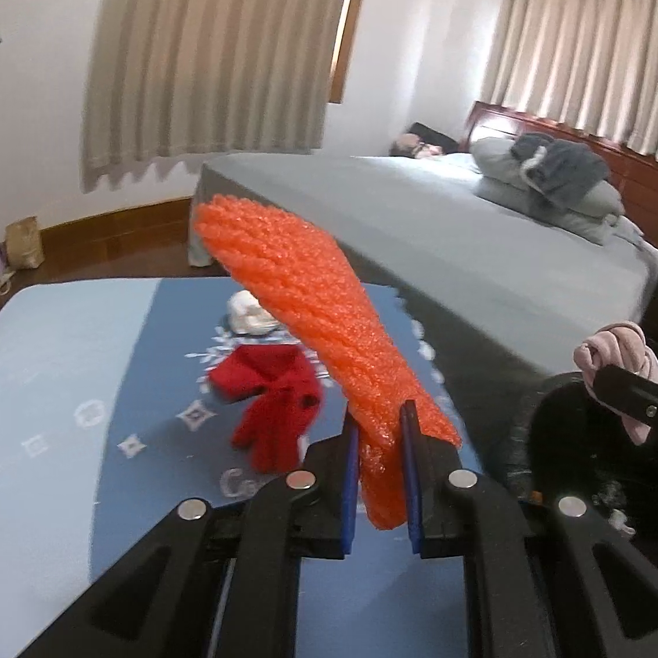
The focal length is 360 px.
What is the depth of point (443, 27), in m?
2.33
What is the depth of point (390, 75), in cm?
236.0
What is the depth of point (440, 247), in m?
0.82
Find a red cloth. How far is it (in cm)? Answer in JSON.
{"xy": [268, 394], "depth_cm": 25.9}
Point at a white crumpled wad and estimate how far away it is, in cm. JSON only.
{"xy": [249, 315], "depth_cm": 35.3}
